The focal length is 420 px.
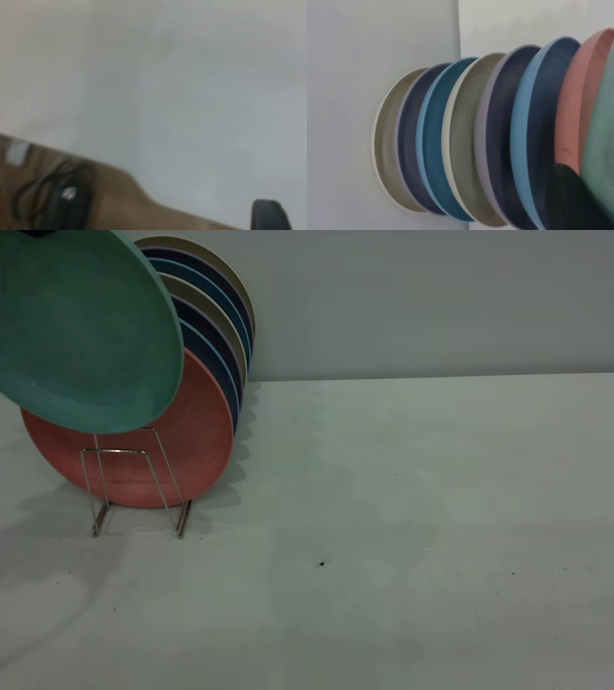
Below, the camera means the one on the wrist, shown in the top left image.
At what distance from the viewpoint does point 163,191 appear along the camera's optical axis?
0.442 metres

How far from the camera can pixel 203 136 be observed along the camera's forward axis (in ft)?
1.472

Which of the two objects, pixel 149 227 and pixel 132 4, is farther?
pixel 149 227

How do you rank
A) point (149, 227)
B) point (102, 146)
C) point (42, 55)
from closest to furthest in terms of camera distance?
point (102, 146) → point (42, 55) → point (149, 227)

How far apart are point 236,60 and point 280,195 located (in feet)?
0.506

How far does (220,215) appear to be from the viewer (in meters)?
0.422

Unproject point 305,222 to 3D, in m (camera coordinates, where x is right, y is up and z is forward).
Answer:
(0.149, -0.106, 0.402)

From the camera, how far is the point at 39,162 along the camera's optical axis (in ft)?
5.130

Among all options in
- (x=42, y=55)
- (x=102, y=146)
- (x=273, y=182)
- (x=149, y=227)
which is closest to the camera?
(x=273, y=182)

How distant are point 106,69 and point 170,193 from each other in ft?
0.545

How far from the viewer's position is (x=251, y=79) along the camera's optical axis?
0.454 meters

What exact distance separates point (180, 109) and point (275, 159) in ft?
0.380

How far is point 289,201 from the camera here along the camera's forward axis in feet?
1.348

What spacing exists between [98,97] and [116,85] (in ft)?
0.081

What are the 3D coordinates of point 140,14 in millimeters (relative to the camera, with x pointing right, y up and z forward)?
(-16, 121, 508)

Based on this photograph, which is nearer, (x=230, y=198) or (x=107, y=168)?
(x=230, y=198)

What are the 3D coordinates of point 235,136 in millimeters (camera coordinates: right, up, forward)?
(87, -22, 441)

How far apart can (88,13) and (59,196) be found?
1.078 meters

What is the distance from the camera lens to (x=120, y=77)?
491 millimetres

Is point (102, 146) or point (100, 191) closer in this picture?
point (102, 146)

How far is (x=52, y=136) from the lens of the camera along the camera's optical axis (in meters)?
0.490

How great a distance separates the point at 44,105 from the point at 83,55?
0.076 meters

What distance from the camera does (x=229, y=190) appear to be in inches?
16.79
